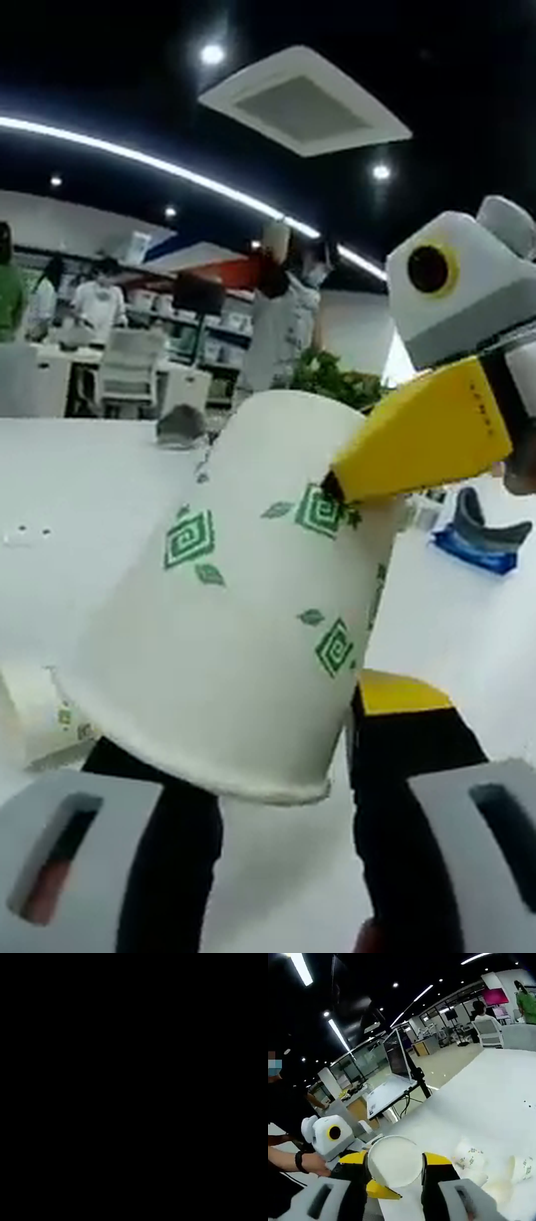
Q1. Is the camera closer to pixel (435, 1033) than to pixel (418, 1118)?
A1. No.

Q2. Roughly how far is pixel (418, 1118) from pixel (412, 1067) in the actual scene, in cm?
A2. 28.4 cm.

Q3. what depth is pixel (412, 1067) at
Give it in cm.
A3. 65.9 cm.

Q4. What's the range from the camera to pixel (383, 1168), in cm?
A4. 8.2 cm.

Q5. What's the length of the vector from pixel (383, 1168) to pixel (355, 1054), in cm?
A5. 578.0 cm.

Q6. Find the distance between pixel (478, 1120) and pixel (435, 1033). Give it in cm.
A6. 528.8 cm.

